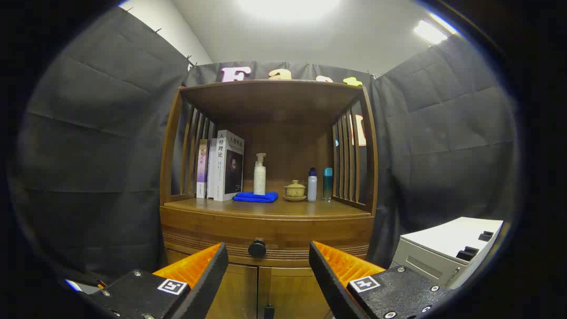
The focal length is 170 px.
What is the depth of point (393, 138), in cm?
106.6
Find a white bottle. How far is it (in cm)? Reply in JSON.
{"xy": [259, 169], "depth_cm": 63.5}
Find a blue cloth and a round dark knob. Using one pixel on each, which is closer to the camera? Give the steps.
Blue cloth: at (248, 197), depth ≈ 58.4 cm
Round dark knob: at (257, 247), depth ≈ 31.3 cm
Compare the depths: 31.3 < 58.4
Closer: round dark knob
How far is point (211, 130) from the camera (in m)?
0.71
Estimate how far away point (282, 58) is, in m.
1.79
